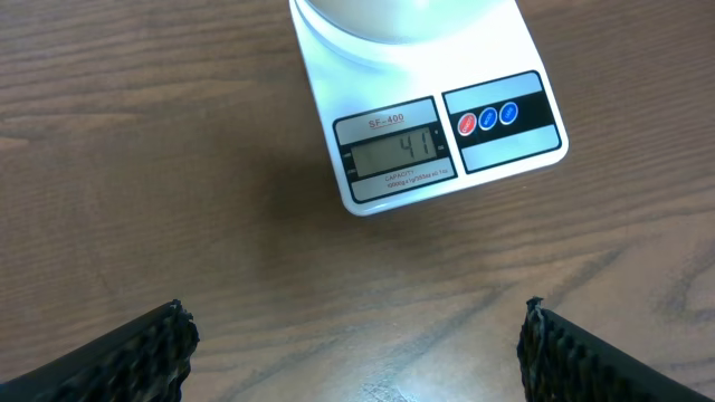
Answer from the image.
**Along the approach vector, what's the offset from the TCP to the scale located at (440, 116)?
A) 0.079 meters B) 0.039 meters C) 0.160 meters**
C) 0.160 meters

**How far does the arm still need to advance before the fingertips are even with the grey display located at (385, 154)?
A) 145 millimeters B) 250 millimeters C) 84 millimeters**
A) 145 millimeters

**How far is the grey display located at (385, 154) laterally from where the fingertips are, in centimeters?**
Right by 1.6 centimeters

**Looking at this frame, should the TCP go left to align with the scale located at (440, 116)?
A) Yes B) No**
B) No

